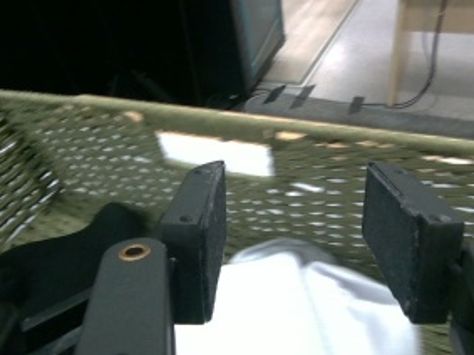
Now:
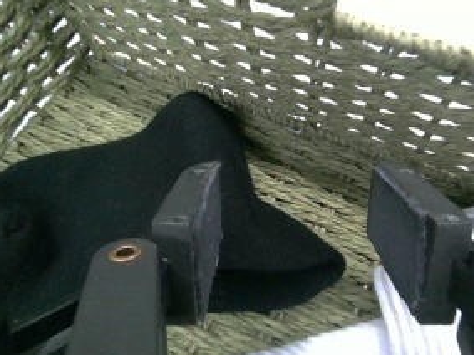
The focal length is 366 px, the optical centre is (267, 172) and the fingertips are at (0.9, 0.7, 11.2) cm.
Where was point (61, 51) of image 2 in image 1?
[44, 189]
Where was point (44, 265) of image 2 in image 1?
[20, 303]
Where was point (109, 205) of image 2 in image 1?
[67, 268]
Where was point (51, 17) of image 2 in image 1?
[41, 171]
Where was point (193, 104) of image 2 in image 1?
[113, 208]
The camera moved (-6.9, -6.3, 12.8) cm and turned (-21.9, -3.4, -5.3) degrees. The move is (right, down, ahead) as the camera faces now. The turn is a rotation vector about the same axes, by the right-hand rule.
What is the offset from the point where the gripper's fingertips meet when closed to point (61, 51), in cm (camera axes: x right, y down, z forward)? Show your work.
Match in image 1: (44, 189)
Lens distortion: small, but the shift is too small to rely on once the turn is undone
Depth ~ 18.7 cm
Right of the camera = (x - centre x) * depth / focal length = (61 - 267) * 18.7 / 366 = -10.5 cm
Down from the camera = (y - centre y) * depth / focal length = (51 - 172) * 18.7 / 366 = -6.2 cm
Offset = (right, down, depth) - fingertips = (-10.5, -6.2, 18.7) - (0.9, 0.7, 11.2) = (-11.4, -6.9, 7.5) cm
Would closing now pinch that exact spot? no
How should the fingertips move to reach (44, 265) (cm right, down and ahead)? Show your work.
Match in image 1: (20, 303)
Lens distortion: small
With the camera's turn undone = (20, 303) rotated by (21.9, 3.4, 5.3) degrees = (57, 136)
Disparity in y = 136 - 265 = -129 px
Pixels from centre = 136 - 172 = -36 px
Depth = (focal length * move down - pixels from centre * move ahead) / disparity = (366 * (-6.3) - (-36) * 12.8) / (-129) = (-2305.8 - (-460.8)) / (-129) = -1845 / (-129) = 14.3 cm
Right of the camera = (x - centre x) * depth / focal length = (44 - 267) * 14.3 / 366 = -8.7 cm
Down from the camera = (y - centre y) * depth / focal length = (265 - 172) * 14.3 / 366 = 3.6 cm
Offset = (right, down, depth) - fingertips = (-8.7, 3.6, 14.3) - (0.9, 0.7, 11.2) = (-9.6, 2.9, 3.1) cm
Would closing now pinch that exact spot? no
